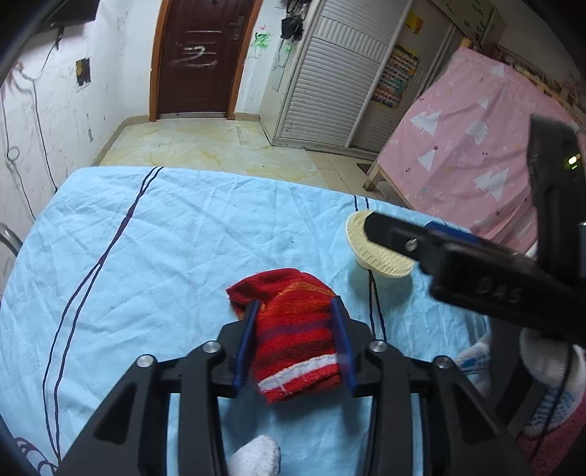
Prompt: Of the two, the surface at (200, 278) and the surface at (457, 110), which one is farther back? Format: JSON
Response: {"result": "surface at (457, 110)"}

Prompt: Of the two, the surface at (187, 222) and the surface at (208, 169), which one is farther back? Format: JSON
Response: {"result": "surface at (208, 169)"}

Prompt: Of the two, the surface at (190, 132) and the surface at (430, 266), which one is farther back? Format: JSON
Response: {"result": "surface at (190, 132)"}

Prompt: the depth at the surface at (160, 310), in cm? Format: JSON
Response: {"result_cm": 11}

